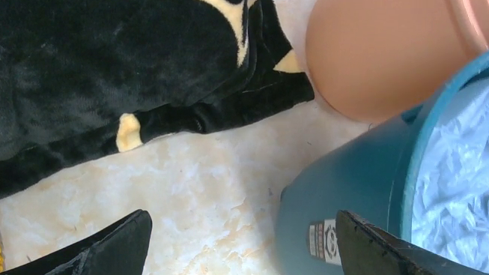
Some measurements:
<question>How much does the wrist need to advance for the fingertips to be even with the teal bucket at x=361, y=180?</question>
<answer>4.5 centimetres.</answer>
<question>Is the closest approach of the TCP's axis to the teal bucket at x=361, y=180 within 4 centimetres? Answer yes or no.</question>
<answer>No.</answer>
